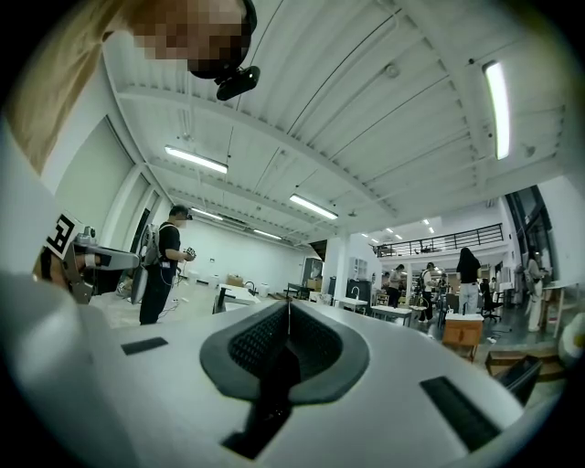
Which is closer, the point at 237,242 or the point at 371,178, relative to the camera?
the point at 371,178

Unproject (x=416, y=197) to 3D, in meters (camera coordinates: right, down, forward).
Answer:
(2.521, -0.692, 2.157)

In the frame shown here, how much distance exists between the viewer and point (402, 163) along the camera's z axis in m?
1.600

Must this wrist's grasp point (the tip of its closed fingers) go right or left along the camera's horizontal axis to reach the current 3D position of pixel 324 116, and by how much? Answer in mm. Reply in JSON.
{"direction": "right", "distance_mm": 399}

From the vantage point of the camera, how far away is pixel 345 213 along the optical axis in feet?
11.245

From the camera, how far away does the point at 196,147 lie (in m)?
2.017

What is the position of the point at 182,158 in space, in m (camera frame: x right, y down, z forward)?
(-2.400, -1.629, 2.352)

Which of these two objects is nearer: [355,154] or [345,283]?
[355,154]

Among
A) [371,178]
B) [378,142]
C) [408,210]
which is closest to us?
[378,142]

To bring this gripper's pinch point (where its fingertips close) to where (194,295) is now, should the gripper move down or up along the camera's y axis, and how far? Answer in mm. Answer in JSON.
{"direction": "down", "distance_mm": 1782}

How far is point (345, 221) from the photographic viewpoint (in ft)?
12.707

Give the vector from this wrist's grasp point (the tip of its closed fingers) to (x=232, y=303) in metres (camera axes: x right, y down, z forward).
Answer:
(-0.649, 0.745, 1.274)

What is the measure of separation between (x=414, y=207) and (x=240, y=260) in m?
5.850

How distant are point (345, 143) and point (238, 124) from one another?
1418 mm

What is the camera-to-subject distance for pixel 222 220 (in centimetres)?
511.5

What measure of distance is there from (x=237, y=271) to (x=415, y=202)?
6.031 meters

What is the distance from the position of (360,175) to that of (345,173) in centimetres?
29.1

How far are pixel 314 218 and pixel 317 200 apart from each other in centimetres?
103.2

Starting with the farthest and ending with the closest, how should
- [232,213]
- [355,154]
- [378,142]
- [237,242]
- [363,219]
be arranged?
1. [237,242]
2. [232,213]
3. [363,219]
4. [355,154]
5. [378,142]

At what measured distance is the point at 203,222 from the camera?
5.079m

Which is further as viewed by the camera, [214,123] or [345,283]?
[345,283]

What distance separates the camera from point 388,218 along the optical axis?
116.07 inches

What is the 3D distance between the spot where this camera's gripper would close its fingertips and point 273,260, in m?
5.481

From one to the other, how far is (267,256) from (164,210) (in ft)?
14.534

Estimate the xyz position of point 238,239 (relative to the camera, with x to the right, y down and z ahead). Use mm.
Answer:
(-2184, 282, 5462)

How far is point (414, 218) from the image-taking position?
2.408 meters

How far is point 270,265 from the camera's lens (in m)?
5.417
